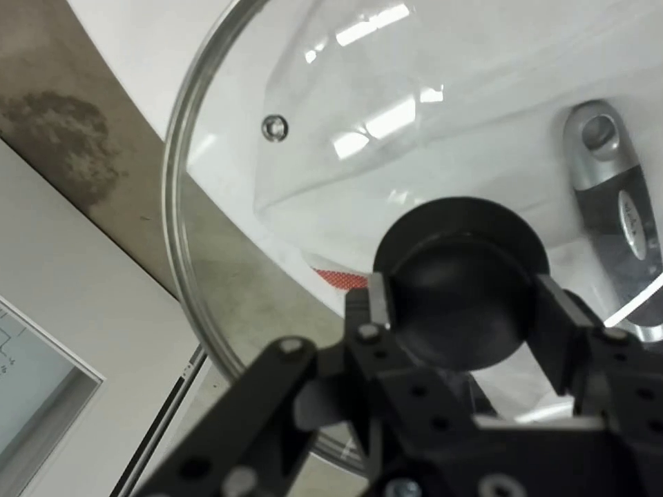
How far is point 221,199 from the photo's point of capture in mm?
301

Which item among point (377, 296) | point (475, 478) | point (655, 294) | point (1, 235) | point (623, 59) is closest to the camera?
point (475, 478)

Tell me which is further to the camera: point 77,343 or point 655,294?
point 77,343

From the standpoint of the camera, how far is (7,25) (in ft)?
3.72

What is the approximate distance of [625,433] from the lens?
0.08m

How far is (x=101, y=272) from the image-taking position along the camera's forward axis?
1405mm

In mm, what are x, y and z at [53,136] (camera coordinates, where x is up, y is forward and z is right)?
(276, 1291, -681)

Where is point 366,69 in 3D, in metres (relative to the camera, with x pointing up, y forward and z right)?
(0.077, 0.216, 0.015)

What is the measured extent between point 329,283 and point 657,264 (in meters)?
0.17

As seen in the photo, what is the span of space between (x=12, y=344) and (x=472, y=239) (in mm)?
1404

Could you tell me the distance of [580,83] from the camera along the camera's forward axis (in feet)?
0.63

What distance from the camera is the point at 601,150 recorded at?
0.22 metres

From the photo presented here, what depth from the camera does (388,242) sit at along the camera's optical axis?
0.17 m

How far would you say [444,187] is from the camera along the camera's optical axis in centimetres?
24.5

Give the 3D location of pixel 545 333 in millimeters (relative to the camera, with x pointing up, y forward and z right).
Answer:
(-25, 144, 62)

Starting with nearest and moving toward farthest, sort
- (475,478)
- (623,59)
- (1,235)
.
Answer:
(475,478), (623,59), (1,235)

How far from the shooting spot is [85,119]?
4.072 ft

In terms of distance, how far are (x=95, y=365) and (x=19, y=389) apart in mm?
173

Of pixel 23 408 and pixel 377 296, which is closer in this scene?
pixel 377 296

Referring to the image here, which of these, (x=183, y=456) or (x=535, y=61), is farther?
(x=535, y=61)

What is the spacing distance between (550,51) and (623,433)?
0.15 m

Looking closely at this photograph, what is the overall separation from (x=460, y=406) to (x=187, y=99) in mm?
147

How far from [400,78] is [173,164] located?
0.10 meters
